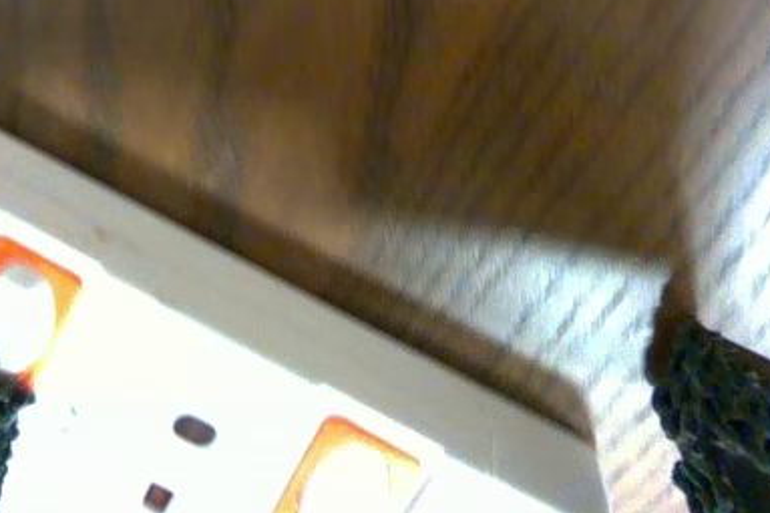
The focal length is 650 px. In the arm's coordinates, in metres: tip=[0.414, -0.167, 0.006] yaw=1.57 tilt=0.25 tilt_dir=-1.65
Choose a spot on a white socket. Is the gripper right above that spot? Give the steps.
White socket: pixel (15, 316)
Where the gripper would land: (308, 405)
Offset right in the picture ≈ -0.044 m
Offset up in the picture ≈ 0.011 m
Picture right, in the arm's axes = (cos(yaw), sin(yaw)) = (cos(1.57), sin(1.57)) = (0.001, 1.000)
Picture up, in the arm's axes = (-sin(yaw), cos(yaw)) = (-1.000, 0.001)
Move = offset right · picture right + offset up · picture up = -0.044 · (0.001, 1.000) + 0.011 · (-1.000, 0.001) = (-0.011, -0.044) m
New position = tip + move = (0.414, -0.167) + (-0.011, -0.044) = (0.403, -0.211) m
Length of the move = √((-0.011)² + (-0.044)²) = 0.045 m
Lined up (within 0.02 m)? 0.045 ≥ 0.02, so no
